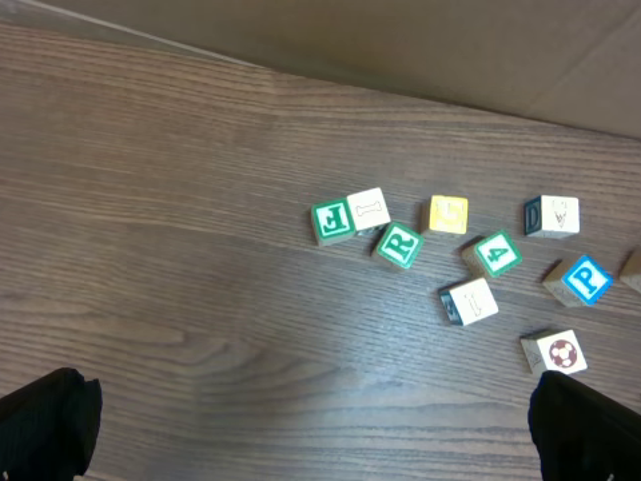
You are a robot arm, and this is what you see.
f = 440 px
Q1. How far away does point (x=11, y=190) sit from the point where this was shot?
A1. 38.2 centimeters

Q2. Estimate the camera's range to point (x=100, y=203).
A2. 38.3 centimeters

Q3. does the camera sit more than 70 centimeters from point (x=437, y=400)
Yes or no?
A3. No

Q4. Does point (x=476, y=344) fall at a range of less than 50 centimeters from the camera? Yes or no?
A4. Yes

Q5. Find the distance between point (x=11, y=190) and point (x=557, y=111).
A5. 50.2 centimeters

Q6. what depth is point (x=321, y=247) at
A6. 38.3 centimeters

Q7. So how far away from us is point (x=557, y=111) in this picture?
A7. 39.9 centimeters

Q8. what is distance of point (x=234, y=295) to the camera
A8. 37.2 centimeters

